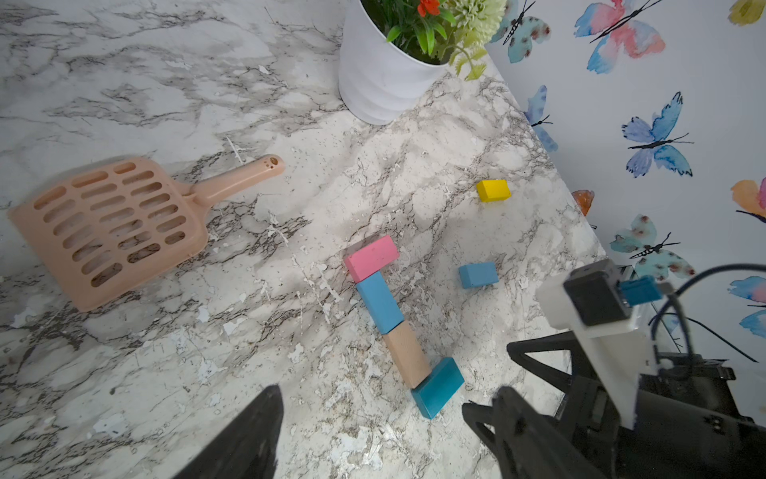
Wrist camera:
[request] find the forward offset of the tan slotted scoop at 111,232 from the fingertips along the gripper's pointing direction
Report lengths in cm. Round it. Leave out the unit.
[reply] 12
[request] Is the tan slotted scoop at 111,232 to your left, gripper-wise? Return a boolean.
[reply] true
